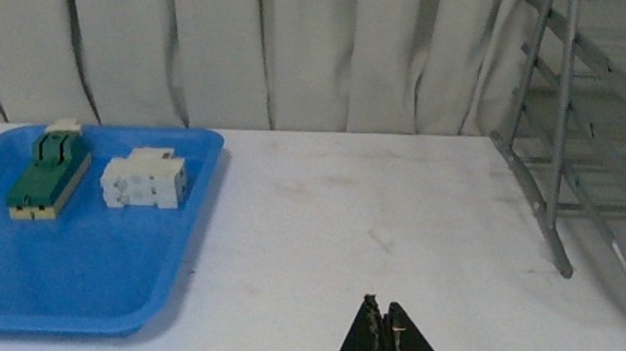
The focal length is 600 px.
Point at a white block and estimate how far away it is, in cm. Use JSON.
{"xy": [146, 180], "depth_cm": 61.4}
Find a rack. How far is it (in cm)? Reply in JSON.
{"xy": [566, 107], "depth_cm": 53.2}
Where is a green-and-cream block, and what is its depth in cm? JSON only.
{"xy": [50, 174], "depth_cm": 64.1}
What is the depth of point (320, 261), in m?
0.54
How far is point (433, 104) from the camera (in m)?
0.71
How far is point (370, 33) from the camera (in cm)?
65.8
